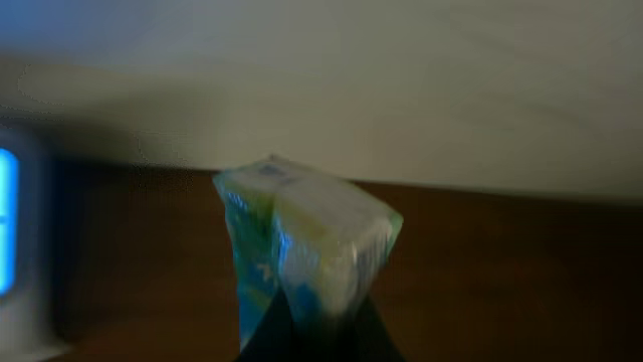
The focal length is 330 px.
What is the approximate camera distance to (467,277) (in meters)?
0.305

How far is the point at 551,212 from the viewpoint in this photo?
14.53 inches

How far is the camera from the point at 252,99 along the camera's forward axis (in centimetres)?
20.5

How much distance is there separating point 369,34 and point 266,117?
0.293ft

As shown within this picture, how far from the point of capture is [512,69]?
19.9cm

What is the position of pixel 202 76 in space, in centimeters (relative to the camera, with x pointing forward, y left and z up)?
(18.5, 6.6, 5.9)

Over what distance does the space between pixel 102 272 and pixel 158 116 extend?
0.114m

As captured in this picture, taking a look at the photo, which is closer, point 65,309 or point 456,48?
point 456,48

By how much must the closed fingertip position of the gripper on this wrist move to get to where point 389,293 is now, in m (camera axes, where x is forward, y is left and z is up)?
(0.182, -0.060, -0.061)

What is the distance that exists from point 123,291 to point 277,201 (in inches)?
7.70

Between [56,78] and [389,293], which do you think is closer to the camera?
[56,78]

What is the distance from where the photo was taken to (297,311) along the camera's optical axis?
0.241 ft

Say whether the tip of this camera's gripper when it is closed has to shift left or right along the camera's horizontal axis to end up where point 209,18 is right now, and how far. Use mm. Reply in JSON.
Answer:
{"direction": "left", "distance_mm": 51}

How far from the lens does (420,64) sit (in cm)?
18.7

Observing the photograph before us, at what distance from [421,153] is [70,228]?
0.900 feet

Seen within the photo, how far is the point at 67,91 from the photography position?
188mm

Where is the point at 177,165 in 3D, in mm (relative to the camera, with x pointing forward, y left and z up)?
(268, 117, 12)

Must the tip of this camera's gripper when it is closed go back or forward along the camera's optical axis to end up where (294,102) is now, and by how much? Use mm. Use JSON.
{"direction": "forward", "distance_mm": 116}

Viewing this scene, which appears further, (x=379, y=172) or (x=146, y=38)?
(x=379, y=172)

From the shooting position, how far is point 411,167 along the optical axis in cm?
30.1

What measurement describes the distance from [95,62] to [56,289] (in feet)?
0.489

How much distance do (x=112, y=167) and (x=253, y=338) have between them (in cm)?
24.3

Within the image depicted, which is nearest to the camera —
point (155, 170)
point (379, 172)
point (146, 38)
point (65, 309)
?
point (146, 38)

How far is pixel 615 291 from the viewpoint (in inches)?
13.79

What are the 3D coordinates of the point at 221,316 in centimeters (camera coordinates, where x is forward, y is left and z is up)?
(23.3, 7.0, -9.7)

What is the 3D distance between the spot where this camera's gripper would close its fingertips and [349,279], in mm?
26

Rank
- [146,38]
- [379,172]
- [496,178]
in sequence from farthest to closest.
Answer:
[496,178], [379,172], [146,38]
